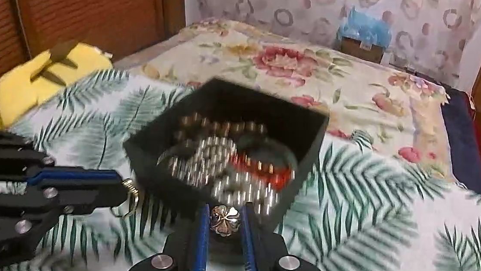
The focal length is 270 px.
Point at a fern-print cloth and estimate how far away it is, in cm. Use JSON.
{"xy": [367, 211], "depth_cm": 21.2}
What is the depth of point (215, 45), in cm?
115.0
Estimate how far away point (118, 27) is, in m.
1.019
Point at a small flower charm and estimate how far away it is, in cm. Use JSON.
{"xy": [225, 223], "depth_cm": 12.5}
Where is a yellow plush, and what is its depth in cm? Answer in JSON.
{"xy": [18, 94], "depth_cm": 49.0}
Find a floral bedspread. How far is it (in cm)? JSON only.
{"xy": [383, 102], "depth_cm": 87.2}
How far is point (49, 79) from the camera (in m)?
0.579
